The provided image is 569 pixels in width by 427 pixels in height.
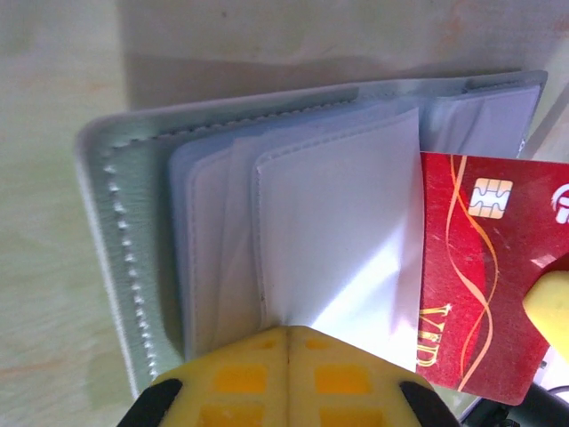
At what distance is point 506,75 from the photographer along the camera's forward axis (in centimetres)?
12.1

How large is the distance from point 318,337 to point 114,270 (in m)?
0.05

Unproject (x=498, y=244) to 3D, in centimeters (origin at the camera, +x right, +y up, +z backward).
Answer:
(6.0, -0.9, -9.8)

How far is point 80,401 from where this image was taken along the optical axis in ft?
0.23

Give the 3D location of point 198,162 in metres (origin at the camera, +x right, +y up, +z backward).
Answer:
(-0.015, 0.009, -0.060)

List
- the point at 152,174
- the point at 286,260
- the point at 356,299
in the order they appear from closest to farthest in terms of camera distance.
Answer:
1. the point at 152,174
2. the point at 286,260
3. the point at 356,299

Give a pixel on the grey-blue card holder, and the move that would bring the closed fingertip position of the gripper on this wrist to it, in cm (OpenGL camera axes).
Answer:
(107, 231), offset (-3.2, 2.7, 3.4)

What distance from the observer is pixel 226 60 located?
6.1 cm

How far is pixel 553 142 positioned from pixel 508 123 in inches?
3.34

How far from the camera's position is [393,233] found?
0.337 feet

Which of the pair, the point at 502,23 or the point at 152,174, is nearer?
the point at 152,174

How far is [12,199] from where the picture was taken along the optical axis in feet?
0.17

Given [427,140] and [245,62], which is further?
[427,140]

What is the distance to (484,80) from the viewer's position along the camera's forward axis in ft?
0.37

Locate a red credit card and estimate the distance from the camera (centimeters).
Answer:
(480, 285), 10.5 centimeters

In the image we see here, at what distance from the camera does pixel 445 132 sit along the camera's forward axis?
103 mm

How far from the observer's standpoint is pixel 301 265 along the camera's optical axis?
8.5 centimetres

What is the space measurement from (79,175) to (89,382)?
0.04 m

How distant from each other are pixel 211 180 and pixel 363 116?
0.134 ft
